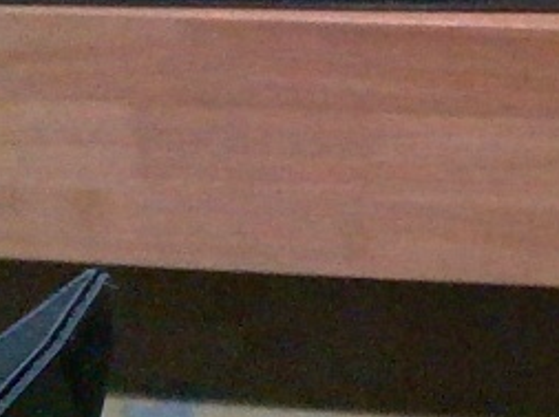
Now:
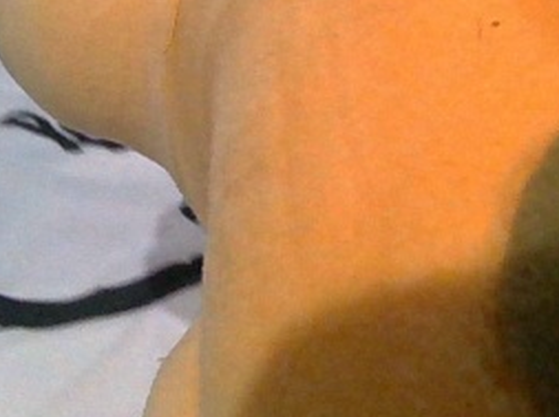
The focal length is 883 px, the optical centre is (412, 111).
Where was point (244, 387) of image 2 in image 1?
moved
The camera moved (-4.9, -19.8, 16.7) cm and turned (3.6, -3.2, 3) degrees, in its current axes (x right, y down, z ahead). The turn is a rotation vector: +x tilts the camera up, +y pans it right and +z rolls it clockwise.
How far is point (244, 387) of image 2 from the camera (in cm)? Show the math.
Same point in image 1: it moved, so can't triangulate
Depth by eye: about 6.1 cm
